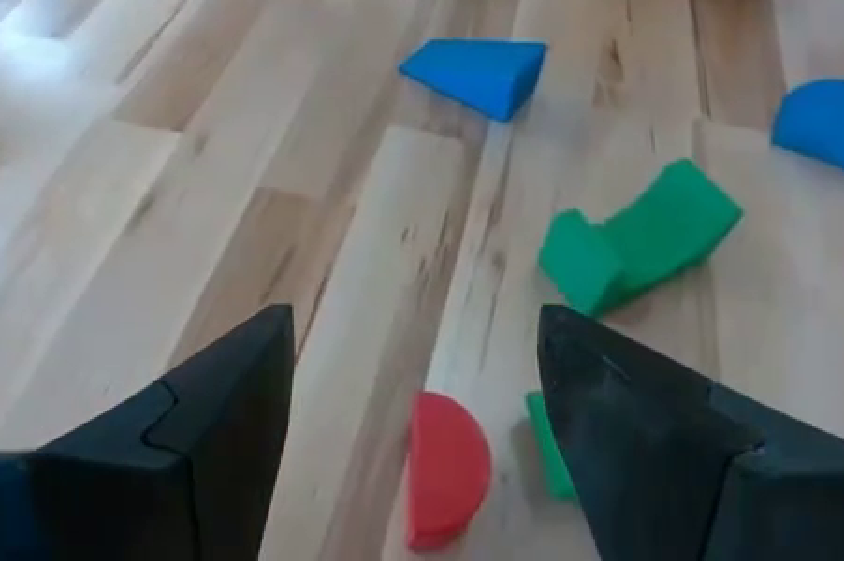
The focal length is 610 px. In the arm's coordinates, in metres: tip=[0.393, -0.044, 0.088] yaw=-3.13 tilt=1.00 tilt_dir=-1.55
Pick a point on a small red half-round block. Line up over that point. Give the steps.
Small red half-round block: at (448, 468)
Where the gripper would land: (409, 450)
Gap right in the picture ≈ 0.010 m
Gap up in the picture ≈ -0.004 m
Picture right, in the arm's axes = (cos(yaw), sin(yaw)) = (cos(-3.13), sin(-3.13)) = (-1.000, -0.012)
Picture up, in the arm's axes = (-sin(yaw), cos(yaw)) = (0.012, -1.000)
Move = gap right × picture right + gap up × picture up = 0.010 × (-1.000, -0.012) + (-0.004) × (0.012, -1.000) = (-0.010, 0.004) m
New position = tip + move = (0.393, -0.044) + (-0.010, 0.004) = (0.383, -0.040) m
Length of the move = √((-0.010)² + 0.004²) = 0.011 m
Lined up before moving (within 0.02 m)? 0.011 < 0.02, so yes
